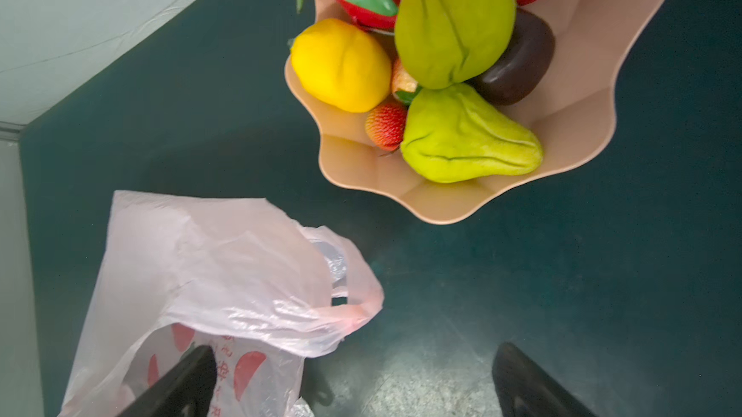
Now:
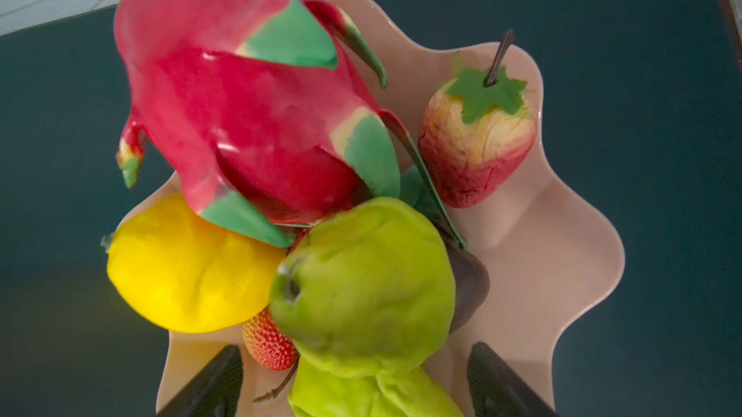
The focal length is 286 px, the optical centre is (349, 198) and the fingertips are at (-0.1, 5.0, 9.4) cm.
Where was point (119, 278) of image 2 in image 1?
[298, 61]
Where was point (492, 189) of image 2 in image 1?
out of view
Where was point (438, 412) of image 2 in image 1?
[512, 128]
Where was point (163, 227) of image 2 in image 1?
[321, 28]
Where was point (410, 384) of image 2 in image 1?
[490, 113]
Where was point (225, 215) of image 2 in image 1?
out of view
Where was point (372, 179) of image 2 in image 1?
out of view
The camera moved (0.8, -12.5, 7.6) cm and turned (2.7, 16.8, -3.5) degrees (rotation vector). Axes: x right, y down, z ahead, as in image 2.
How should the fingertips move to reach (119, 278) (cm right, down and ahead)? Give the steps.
In image 1: (298, 61)
Lens distortion: small, but non-square pixels can throw off triangulation
Estimated depth ≈ 12.6 cm
Right of the camera ≈ -10.2 cm
Down from the camera ≈ 3.3 cm
From the fingertips = (right, down, depth) − fingertips = (-10.2, 3.3, 12.6) − (-0.1, 5.0, 9.4) = (-10.1, -1.7, 3.2) cm
Between the fingers? no
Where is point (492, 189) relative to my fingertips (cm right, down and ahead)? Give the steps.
In image 1: out of view, so can't triangulate
Estimated depth ≈ 13.9 cm
Right of the camera = (x − centre x) × depth ÷ focal length = (492 − 349) × 13.9 ÷ 286 = 7.0 cm
Down from the camera = (y − centre y) × depth ÷ focal length = (189 − 198) × 13.9 ÷ 286 = -0.4 cm
From the fingertips = (right, down, depth) − fingertips = (7.0, -0.4, 13.9) − (-0.1, 5.0, 9.4) = (7.1, -5.4, 4.5) cm
Between the fingers? no
